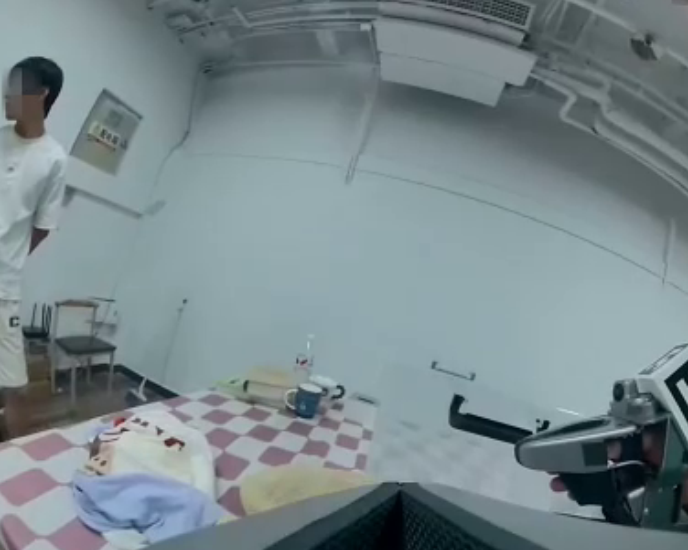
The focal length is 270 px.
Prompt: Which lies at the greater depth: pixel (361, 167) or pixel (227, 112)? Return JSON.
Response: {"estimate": "pixel (227, 112)"}

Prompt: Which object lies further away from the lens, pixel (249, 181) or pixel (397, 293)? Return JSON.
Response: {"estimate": "pixel (249, 181)"}

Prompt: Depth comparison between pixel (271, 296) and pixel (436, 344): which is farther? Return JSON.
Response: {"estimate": "pixel (271, 296)"}

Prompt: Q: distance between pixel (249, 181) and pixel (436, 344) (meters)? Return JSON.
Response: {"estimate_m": 1.89}

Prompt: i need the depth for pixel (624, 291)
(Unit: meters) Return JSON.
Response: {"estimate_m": 1.43}

